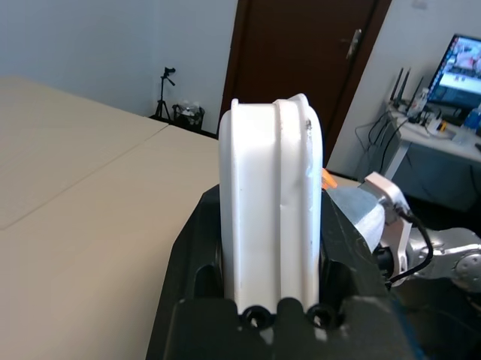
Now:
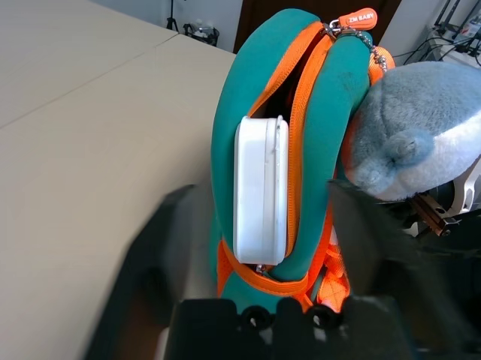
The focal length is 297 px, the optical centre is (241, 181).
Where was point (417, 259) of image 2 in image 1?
on the gripper
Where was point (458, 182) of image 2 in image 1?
[393, 250]
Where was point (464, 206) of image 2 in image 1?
[401, 270]
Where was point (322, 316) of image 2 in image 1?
on the gripper
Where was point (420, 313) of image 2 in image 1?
on the gripper
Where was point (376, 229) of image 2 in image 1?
on the gripper
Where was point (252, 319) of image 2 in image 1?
on the gripper
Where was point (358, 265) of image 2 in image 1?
on the gripper
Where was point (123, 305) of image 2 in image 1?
on the gripper
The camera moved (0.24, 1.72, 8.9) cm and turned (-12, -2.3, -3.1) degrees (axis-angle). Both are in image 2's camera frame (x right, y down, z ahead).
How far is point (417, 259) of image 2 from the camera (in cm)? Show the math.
In image 1: it moves with the camera, so can't triangulate
Estimated depth ≈ 7.2 cm
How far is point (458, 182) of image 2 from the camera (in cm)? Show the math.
In image 1: (393, 250)
Lens distortion: small
Corrected for the turn = (393, 250) rotated by (12, 2.3, 3.1) degrees = (401, 196)
Disparity in x = 401 - 458 = -57 px
Pixels from centre = 401 - 241 = 160 px
Depth = (focal length * move right - pixels from centre * move ahead) / disparity = (297 * 0.24 - 160 * 8.9) / (-57) = (71.28 - 1424) / (-57) = -1352.72 / (-57) = 23.7 cm
